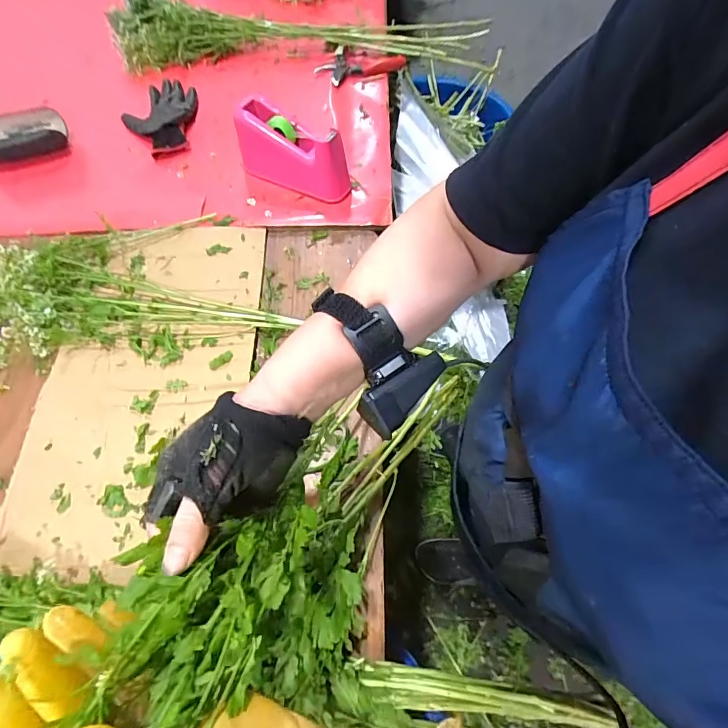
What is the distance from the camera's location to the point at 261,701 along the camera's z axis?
0.242 meters

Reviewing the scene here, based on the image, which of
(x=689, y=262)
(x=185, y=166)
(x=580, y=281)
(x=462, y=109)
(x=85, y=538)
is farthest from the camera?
(x=462, y=109)

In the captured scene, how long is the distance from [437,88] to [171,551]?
4.901ft

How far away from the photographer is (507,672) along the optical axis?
1.071 metres

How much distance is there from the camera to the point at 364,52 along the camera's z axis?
91.8cm

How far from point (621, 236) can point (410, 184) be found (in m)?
0.945

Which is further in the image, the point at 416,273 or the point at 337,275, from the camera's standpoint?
the point at 337,275

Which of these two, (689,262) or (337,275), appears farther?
(337,275)

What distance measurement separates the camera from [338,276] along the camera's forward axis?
0.680 m

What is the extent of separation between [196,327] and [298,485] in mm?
381

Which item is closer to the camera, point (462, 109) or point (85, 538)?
point (85, 538)

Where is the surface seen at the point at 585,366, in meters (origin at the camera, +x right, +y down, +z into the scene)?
(0.100, 0.001, 0.190)

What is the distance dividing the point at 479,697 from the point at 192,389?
0.502 meters

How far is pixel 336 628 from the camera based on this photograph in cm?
40.3

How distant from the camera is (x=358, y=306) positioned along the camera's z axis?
30.4cm

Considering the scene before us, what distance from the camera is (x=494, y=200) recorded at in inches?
11.20

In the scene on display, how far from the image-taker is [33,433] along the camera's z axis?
0.564m

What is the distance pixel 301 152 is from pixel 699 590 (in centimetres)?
72.3

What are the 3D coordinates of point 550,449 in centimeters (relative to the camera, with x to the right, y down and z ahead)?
(9.2, 4.2, 20.8)

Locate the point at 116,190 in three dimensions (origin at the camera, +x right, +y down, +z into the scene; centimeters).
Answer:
(-48.7, -34.1, 82.8)

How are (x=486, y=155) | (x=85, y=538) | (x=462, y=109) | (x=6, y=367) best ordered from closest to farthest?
(x=486, y=155)
(x=85, y=538)
(x=6, y=367)
(x=462, y=109)

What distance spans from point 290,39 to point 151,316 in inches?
28.66

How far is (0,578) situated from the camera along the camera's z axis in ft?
1.576
